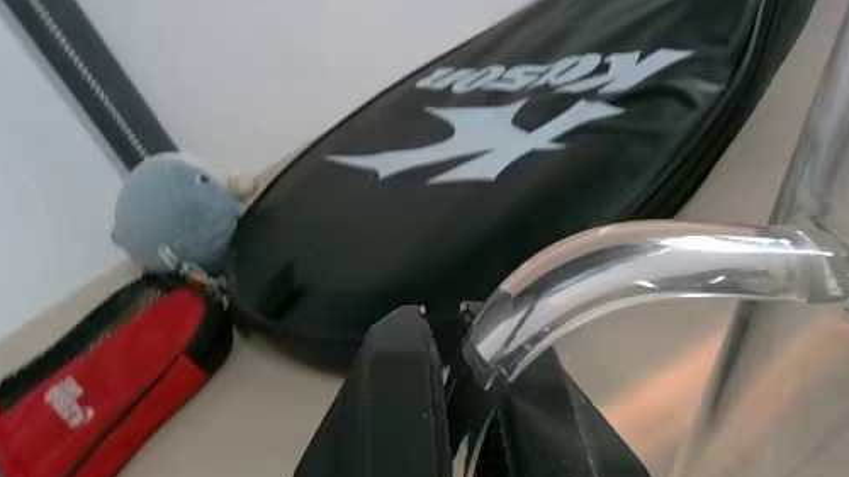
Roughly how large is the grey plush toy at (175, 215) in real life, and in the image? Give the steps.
Actual span ≈ 6.7 cm
Edge pixels: (118, 196), (231, 234)
Apparent span = √((231 − 118)² + (234 − 196)²) = 119 px
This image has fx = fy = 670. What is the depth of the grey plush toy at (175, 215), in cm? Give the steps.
Depth = focal length × actual span / apparent span = 670 × 6.7 / 119 = 37.7 cm
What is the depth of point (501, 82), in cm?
35.2
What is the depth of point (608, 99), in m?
0.28
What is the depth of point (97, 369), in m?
0.32
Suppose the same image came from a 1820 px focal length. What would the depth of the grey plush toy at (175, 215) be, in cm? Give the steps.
Depth = focal length × actual span / apparent span = 1820 × 6.7 / 119 = 102.5 cm
